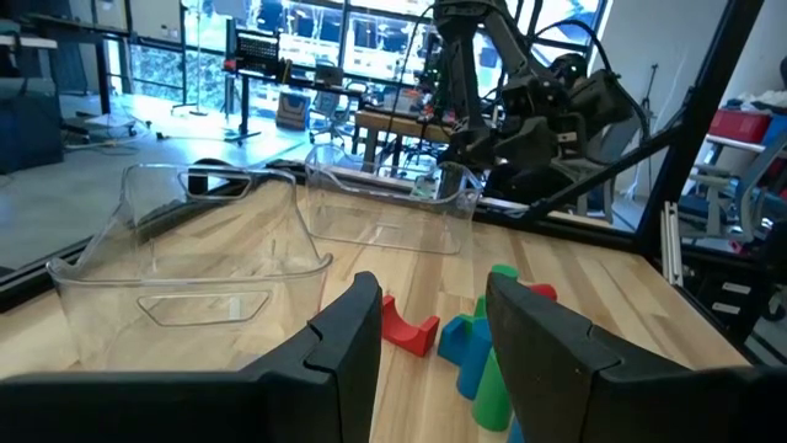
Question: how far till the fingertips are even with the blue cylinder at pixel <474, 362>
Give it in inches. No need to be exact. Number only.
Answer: 7

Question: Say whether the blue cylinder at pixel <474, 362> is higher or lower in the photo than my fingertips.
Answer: lower

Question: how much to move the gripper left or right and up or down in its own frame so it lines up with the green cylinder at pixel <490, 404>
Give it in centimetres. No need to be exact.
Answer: right by 6, down by 17

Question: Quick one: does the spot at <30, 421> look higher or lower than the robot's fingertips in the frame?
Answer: lower

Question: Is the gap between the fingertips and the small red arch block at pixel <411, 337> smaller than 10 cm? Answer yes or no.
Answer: no

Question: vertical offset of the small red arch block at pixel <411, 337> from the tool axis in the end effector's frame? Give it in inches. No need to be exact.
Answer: down by 7

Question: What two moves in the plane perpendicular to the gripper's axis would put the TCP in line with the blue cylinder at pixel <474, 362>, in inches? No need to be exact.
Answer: right by 2, down by 6

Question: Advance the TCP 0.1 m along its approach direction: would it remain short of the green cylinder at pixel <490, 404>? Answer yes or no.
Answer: yes

